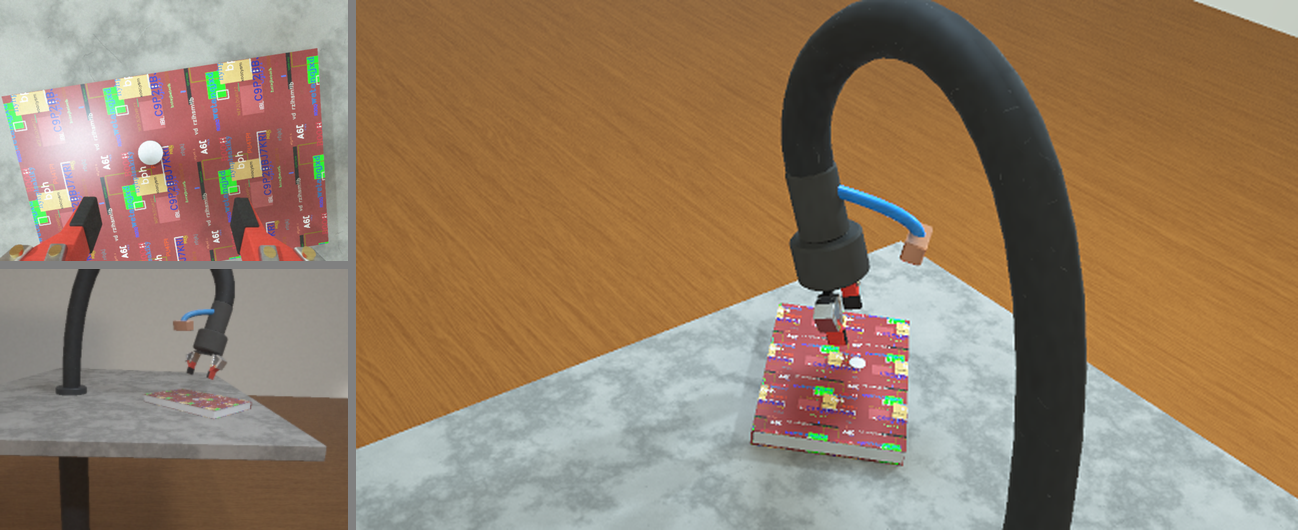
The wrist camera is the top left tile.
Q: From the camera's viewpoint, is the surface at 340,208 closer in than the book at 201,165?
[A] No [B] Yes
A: [A]
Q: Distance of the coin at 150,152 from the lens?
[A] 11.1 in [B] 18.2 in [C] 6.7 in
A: [C]
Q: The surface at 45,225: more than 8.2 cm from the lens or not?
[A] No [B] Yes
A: [B]
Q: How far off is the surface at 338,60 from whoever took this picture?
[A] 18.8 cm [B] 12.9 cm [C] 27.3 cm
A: [A]
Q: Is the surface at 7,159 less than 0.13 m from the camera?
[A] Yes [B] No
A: [B]
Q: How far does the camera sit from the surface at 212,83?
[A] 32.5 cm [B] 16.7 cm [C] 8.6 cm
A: [B]
